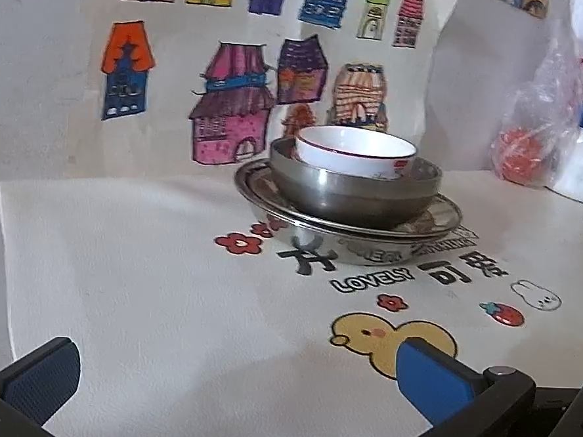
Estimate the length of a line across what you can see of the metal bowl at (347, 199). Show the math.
Physical span ≈ 11.1 cm
Edge pixels: (272, 173), (433, 198)
Apparent span = √((433 − 272)² + (198 − 173)²) = 163 px
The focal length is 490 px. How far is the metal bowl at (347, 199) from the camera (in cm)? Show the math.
Distance from the camera = focal length × physical span ÷ apparent span = 490 × 11.1 ÷ 163 = 33.4 cm
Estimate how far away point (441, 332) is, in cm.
25.6
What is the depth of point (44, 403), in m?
0.105
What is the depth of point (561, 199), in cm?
54.9
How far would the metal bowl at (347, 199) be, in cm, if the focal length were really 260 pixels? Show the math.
Distance from the camera = focal length × physical span ÷ apparent span = 260 × 11.1 ÷ 163 = 17.7 cm
